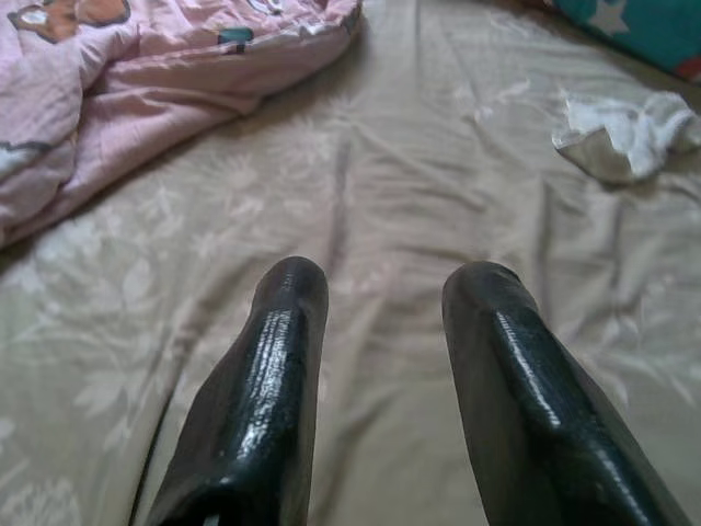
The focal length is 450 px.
Okay, pixel (585,343) versus the white cloth at (623,137): which one's closer to the camera?
pixel (585,343)
Estimate the true distance between the white cloth at (623,137) and pixel (685,437). Report lengths in cm.
~36.8 cm
distance camera pixel (92,506)
Report lengths in cm.
~30.3 cm
In three-dimensional space, how far apart are pixel (585,343) and pixel (234,235) in cm?
~35.0 cm
